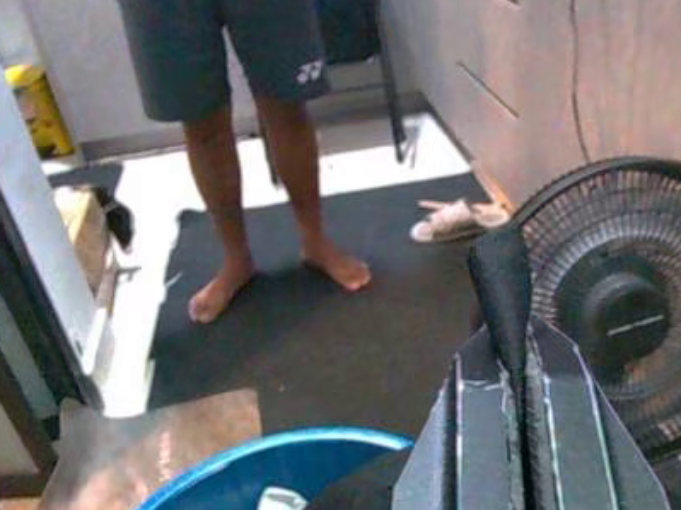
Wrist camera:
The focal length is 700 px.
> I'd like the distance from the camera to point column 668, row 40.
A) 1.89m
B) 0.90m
B)
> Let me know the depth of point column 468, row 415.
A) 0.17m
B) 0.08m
B)
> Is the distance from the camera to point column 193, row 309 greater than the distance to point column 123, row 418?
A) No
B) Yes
B)
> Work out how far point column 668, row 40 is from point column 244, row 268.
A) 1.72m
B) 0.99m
B)
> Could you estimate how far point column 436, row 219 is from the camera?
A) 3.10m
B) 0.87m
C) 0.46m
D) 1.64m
D)
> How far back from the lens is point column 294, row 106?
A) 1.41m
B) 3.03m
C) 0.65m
A)
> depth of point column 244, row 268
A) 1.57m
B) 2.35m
A)
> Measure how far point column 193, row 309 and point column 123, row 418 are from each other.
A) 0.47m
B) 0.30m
B)
